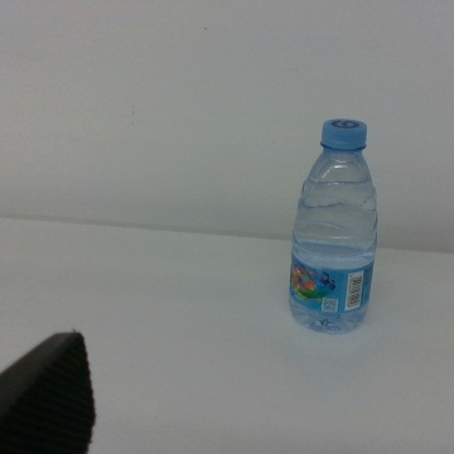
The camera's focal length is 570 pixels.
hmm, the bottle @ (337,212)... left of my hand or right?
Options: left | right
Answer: right
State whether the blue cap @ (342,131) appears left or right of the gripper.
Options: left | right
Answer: right
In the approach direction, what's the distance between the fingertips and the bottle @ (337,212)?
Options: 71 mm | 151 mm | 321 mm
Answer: 321 mm
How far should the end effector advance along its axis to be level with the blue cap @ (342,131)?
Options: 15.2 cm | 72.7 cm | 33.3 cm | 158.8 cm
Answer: 33.3 cm
